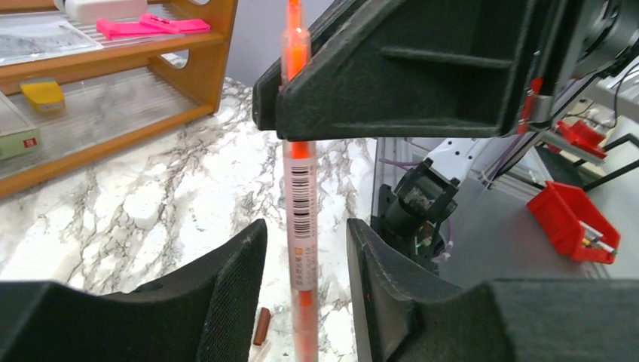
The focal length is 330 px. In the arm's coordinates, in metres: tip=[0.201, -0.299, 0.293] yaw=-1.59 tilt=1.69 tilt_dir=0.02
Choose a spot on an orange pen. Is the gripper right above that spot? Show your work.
Orange pen: pixel (301, 188)
Where the gripper would land: (306, 225)
Offset right in the image ≈ -0.016 m
Offset up in the image ≈ -0.027 m (measured parallel to the ground, though from here the point appears above the landing spot)
Image right, in the arm's axes = (cos(yaw), sin(yaw)) = (cos(-1.59), sin(-1.59)) = (-0.019, -1.000)
Image up, in the arm's axes = (-sin(yaw), cos(yaw)) = (1.000, -0.019)
Move = offset right * image right + offset up * image up = -0.016 * (-0.019, -1.000) + (-0.027) * (1.000, -0.019) = (-0.027, 0.017) m
New position = tip + move = (0.201, -0.299) + (-0.027, 0.017) = (0.174, -0.282) m
Distance to move = sqrt((-0.027)^2 + 0.017^2) = 0.032 m
Lined up (within 0.02 m)? 0.032 >= 0.02, so no
